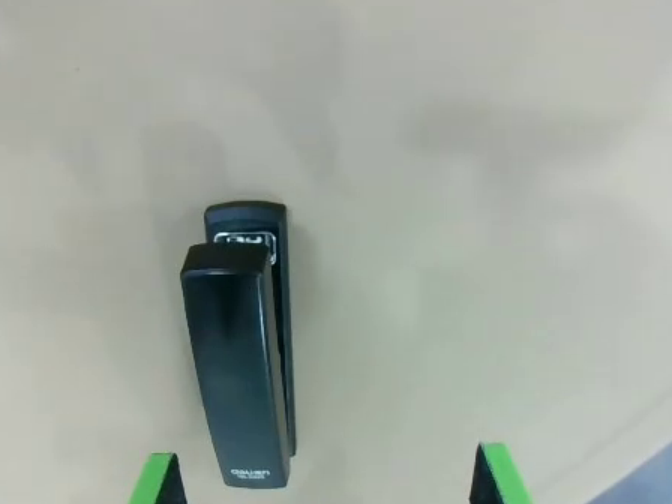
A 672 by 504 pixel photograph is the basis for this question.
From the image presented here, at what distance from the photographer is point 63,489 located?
26.5cm

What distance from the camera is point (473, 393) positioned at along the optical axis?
0.783 ft

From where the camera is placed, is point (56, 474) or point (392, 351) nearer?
point (392, 351)

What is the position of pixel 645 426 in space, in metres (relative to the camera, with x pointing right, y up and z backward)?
(0.164, -0.088, -0.245)

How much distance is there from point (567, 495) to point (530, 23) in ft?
0.774

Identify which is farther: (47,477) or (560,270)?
(47,477)

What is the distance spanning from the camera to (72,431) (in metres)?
0.251

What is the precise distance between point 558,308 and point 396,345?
2.91 inches

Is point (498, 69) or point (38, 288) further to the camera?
point (38, 288)

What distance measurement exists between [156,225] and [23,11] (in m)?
0.114

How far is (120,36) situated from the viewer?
19.6cm

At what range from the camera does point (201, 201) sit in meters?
0.216

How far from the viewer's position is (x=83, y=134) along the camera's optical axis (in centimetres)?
20.8

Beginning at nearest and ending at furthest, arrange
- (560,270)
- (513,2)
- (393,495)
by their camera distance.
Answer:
(513,2)
(560,270)
(393,495)

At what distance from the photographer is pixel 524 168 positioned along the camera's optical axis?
0.685 ft

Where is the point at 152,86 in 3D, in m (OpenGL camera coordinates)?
(-0.072, 0.067, -0.202)

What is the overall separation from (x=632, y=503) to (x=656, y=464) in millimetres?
153

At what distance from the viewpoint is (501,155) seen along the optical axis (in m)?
0.207

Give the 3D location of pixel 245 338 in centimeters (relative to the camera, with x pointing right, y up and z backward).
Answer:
(-3.0, -2.9, -17.9)

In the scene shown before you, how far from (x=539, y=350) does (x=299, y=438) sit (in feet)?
0.392

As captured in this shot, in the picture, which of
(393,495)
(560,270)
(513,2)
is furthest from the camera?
(393,495)

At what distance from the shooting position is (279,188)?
21.4 centimetres

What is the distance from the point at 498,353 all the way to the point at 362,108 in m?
0.120
